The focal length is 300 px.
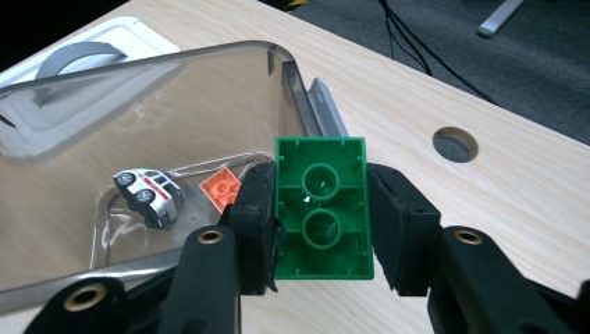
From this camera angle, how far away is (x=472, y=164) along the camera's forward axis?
1.059 feet

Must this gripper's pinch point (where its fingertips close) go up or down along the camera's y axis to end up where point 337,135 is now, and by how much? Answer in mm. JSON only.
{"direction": "up", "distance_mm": 28}

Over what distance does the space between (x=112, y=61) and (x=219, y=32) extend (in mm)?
154

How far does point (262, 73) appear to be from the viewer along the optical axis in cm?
24.9

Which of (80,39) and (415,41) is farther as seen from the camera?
(415,41)

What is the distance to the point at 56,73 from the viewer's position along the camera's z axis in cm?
35.9

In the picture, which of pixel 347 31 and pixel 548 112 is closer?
pixel 548 112

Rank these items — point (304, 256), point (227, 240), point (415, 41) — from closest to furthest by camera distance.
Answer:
point (227, 240) < point (304, 256) < point (415, 41)

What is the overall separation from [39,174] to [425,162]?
420 mm

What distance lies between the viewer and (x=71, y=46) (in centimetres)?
37.3

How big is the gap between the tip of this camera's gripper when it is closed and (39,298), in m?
0.15

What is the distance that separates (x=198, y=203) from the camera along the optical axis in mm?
305

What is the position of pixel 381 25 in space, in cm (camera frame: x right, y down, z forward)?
(42.2, -68.1, 145.3)

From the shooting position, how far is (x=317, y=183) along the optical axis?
10.2 cm

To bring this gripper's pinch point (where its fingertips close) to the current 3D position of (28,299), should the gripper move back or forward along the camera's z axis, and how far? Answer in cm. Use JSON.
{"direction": "forward", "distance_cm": 3.2}

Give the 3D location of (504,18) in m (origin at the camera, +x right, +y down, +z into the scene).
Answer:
(0.986, -0.696, 1.410)

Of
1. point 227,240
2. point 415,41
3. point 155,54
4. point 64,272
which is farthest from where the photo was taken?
point 415,41

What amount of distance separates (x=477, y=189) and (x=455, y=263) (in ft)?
0.96

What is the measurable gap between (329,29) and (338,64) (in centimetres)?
116.8

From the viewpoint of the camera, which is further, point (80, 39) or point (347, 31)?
point (347, 31)

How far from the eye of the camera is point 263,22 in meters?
0.46

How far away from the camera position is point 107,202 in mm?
312

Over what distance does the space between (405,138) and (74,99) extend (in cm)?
31.9

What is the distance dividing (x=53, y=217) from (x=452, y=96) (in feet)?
1.54

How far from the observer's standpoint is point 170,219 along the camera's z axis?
28.2cm

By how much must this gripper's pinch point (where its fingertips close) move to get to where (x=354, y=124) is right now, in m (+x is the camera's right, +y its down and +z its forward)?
(0.061, -0.056, 0.243)

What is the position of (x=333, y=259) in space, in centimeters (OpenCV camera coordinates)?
(1.2, 2.9, 9.4)
